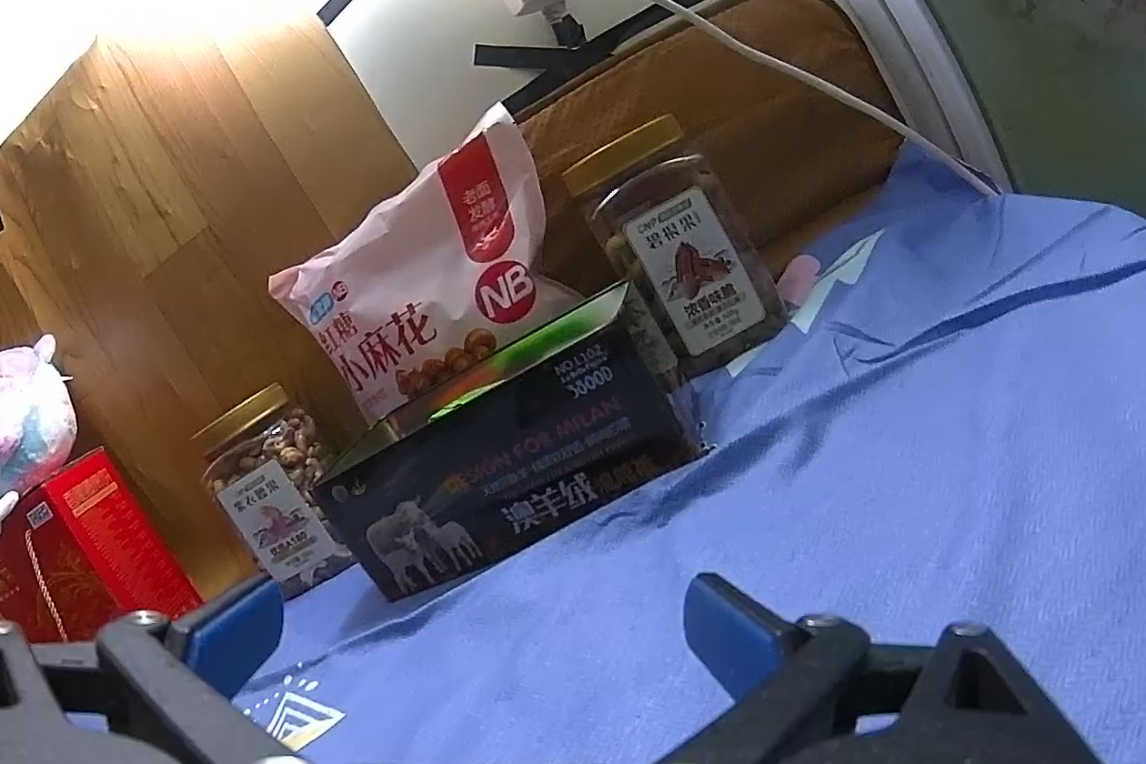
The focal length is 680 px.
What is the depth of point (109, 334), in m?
0.58
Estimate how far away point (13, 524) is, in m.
0.50
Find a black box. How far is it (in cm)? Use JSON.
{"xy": [581, 409], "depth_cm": 31.6}
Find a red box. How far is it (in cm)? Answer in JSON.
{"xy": [76, 557], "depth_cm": 50.2}
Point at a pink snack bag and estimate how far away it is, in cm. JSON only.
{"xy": [435, 282], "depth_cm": 47.2}
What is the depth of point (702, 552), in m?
0.24
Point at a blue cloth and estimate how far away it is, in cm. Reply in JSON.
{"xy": [990, 430], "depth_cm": 18.7}
